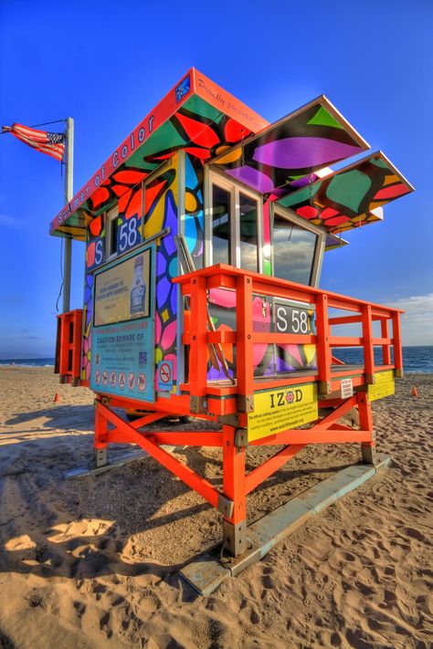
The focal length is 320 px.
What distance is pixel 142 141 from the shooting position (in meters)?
3.28

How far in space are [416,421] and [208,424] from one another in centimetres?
502

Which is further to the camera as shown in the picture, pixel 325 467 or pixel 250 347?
pixel 325 467

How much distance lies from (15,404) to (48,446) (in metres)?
6.11

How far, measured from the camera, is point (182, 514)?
3674 millimetres

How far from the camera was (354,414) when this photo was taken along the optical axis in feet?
19.5

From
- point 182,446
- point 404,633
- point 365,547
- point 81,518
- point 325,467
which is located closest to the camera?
point 404,633

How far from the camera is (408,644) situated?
1996 millimetres

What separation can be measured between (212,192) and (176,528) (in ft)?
12.8

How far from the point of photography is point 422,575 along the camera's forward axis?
8.55ft

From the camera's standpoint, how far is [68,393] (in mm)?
13414

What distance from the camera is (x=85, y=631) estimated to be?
6.93 feet

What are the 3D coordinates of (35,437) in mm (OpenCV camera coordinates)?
(-3658, 2285, 6445)

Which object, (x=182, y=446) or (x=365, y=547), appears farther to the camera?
(x=182, y=446)

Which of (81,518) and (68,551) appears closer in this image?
(68,551)

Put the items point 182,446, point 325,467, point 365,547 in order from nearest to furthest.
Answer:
point 365,547 < point 325,467 < point 182,446

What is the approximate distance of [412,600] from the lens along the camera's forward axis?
92.9 inches

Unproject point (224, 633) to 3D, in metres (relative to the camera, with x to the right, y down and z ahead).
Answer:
(0.05, 2.01, 2.07)

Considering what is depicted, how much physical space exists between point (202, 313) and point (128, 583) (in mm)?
2243

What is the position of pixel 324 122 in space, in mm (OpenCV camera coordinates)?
(994, -1854, 2934)

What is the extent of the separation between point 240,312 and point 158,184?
2.31 meters

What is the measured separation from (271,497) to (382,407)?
7182 millimetres

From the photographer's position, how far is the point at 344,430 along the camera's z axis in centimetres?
436
